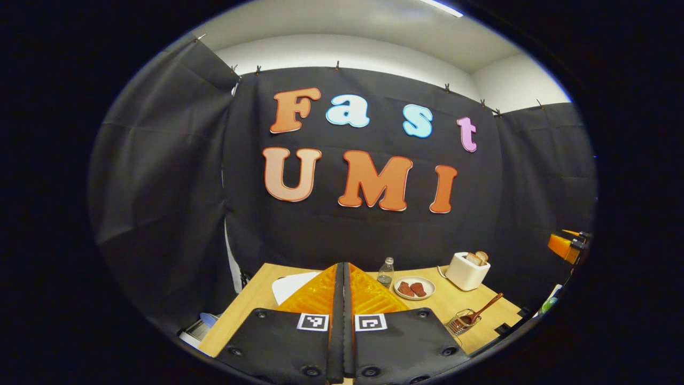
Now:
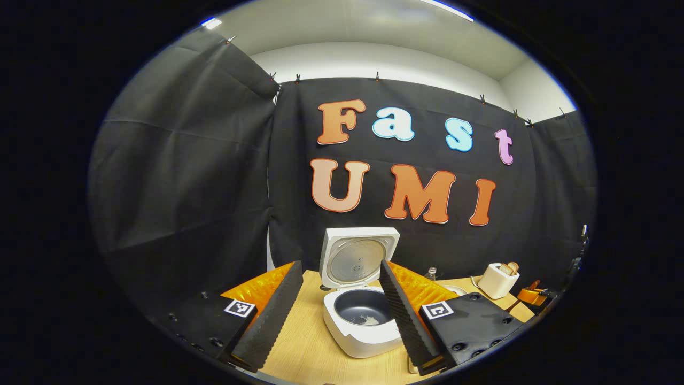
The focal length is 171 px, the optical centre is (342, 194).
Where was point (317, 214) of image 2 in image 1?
[272, 205]
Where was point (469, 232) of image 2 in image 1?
[430, 220]
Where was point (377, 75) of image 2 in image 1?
[337, 64]
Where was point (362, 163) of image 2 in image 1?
[314, 150]
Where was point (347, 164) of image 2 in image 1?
[299, 152]
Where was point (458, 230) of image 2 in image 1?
[418, 218]
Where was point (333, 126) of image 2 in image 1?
[287, 114]
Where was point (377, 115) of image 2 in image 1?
[331, 102]
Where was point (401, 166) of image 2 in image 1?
[354, 152]
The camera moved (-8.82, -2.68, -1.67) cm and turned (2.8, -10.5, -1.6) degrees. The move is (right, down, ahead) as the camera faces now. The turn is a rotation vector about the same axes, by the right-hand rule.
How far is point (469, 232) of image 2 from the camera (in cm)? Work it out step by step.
In image 1: (430, 220)
Lens distortion: too large to triangulate
Depth ≈ 75.4 cm
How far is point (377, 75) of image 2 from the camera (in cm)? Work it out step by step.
In image 1: (337, 64)
Lens distortion: too large to triangulate
Depth ≈ 86.9 cm
